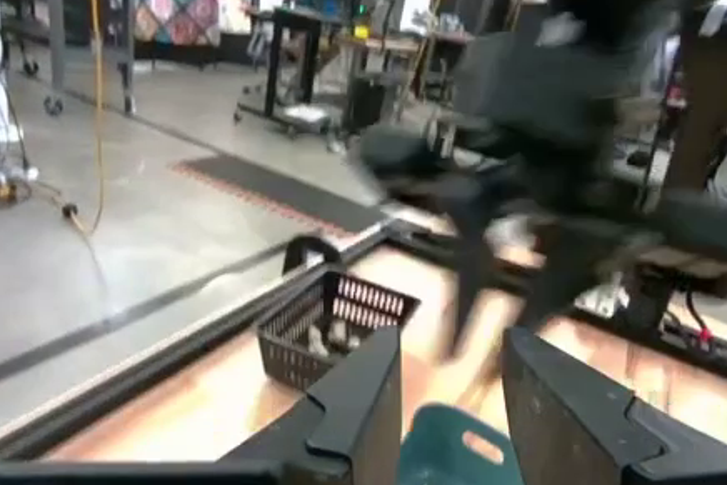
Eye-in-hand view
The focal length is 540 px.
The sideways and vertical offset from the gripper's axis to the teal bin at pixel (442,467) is 18 millimetres to the right and 236 millimetres down.
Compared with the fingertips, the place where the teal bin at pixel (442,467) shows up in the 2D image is lower.
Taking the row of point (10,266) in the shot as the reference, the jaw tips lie below it.
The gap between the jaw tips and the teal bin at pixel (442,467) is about 334 millimetres.
